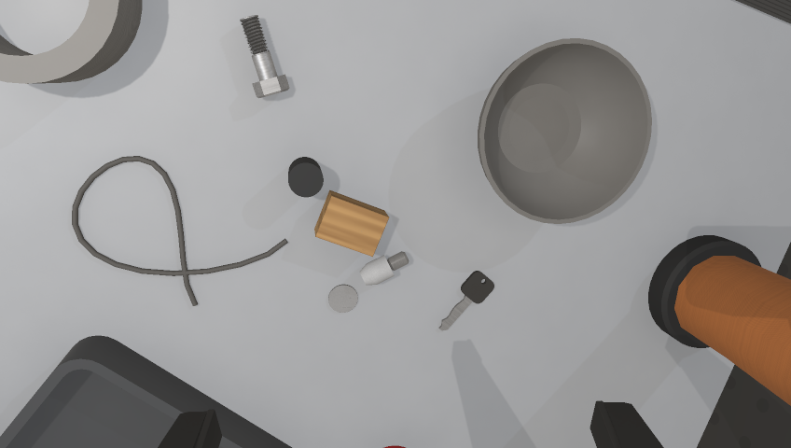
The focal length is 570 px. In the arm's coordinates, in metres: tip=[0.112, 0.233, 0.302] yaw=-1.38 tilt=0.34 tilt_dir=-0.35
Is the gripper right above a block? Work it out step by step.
Block: pixel (351, 223)
Going straight down, the gripper lands at: (335, 209)
Gap right in the picture ≈ 0.009 m
Gap up in the picture ≈ -0.011 m
Picture right, in the arm's axes = (cos(yaw), sin(yaw)) = (cos(-1.38), sin(-1.38)) = (0.190, -0.982)
Picture up, in the arm's axes = (-sin(yaw), cos(yaw)) = (0.982, 0.190)
Move = gap right · picture right + gap up · picture up = 0.009 · (0.190, -0.982) + (-0.011) · (0.982, 0.190) = (-0.009, -0.011) m
New position = tip + move = (0.112, 0.233) + (-0.009, -0.011) = (0.103, 0.222) m
Length of the move = √((-0.009)² + (-0.011)²) = 0.014 m
Lined up (within 0.02 m)? 0.014 < 0.02, so yes
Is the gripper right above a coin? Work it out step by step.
Coin: pixel (342, 298)
Going straight down, the gripper lands at: (335, 209)
Gap right in the picture ≈ 0.003 m
Gap up in the picture ≈ -0.071 m
Picture right, in the arm's axes = (cos(yaw), sin(yaw)) = (cos(-1.38), sin(-1.38)) = (0.190, -0.982)
Picture up, in the arm's axes = (-sin(yaw), cos(yaw)) = (0.982, 0.190)
Move = gap right · picture right + gap up · picture up = 0.003 · (0.190, -0.982) + (-0.071) · (0.982, 0.190) = (-0.069, -0.016) m
New position = tip + move = (0.112, 0.233) + (-0.069, -0.016) = (0.043, 0.217) m
Length of the move = √((-0.069)² + (-0.016)²) = 0.071 m
Lined up (within 0.02 m)? 0.071 ≥ 0.02, so no
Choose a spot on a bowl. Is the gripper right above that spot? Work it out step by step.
Bowl: pixel (564, 131)
Going straight down, the gripper lands at: (335, 209)
Gap right in the picture ≈ 0.166 m
Gap up in the picture ≈ 0.041 m
Picture right, in the arm's axes = (cos(yaw), sin(yaw)) = (cos(-1.38), sin(-1.38)) = (0.190, -0.982)
Picture up, in the arm's axes = (-sin(yaw), cos(yaw)) = (0.982, 0.190)
Move = gap right · picture right + gap up · picture up = 0.166 · (0.190, -0.982) + 0.041 · (0.982, 0.190) = (0.072, -0.155) m
New position = tip + move = (0.112, 0.233) + (0.072, -0.155) = (0.184, 0.078) m
Length of the move = √(0.072² + (-0.155)²) = 0.171 m
Lined up (within 0.02 m)? 0.171 ≥ 0.02, so no
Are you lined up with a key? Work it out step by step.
Key: pixel (471, 294)
Going straight down, the gripper lands at: (335, 209)
Gap right in the picture ≈ 0.098 m
Gap up in the picture ≈ -0.077 m
Picture right, in the arm's axes = (cos(yaw), sin(yaw)) = (cos(-1.38), sin(-1.38)) = (0.190, -0.982)
Picture up, in the arm's axes = (-sin(yaw), cos(yaw)) = (0.982, 0.190)
Move = gap right · picture right + gap up · picture up = 0.098 · (0.190, -0.982) + (-0.077) · (0.982, 0.190) = (-0.057, -0.111) m
New position = tip + move = (0.112, 0.233) + (-0.057, -0.111) = (0.055, 0.122) m
Length of the move = √((-0.057)² + (-0.111)²) = 0.125 m
Lined up (within 0.02 m)? 0.125 ≥ 0.02, so no
